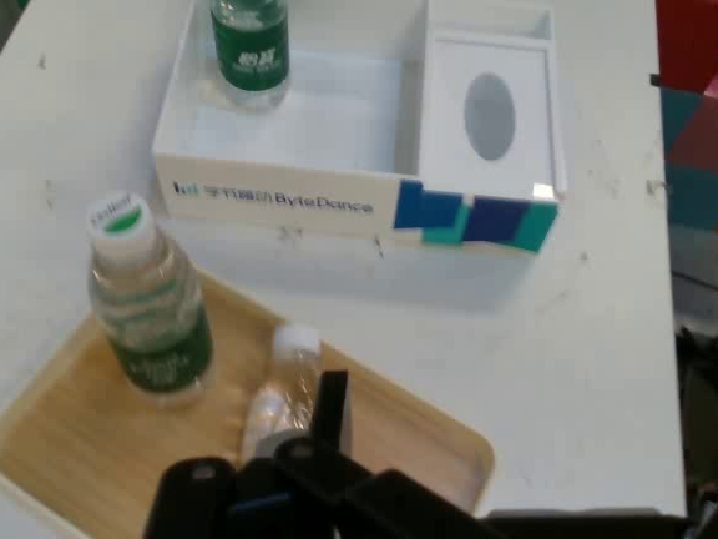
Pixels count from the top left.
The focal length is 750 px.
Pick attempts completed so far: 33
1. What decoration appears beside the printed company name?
There is a pattern of overlapping blue and green blocks.
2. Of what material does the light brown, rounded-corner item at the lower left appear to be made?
Wood
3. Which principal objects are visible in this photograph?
Bottles, a tray, a box and a black gripper
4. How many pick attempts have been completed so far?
A total of 33 pick attempts have been completed so far.
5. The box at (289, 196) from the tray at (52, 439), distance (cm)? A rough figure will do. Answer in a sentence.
I'd say 23 centimeters.
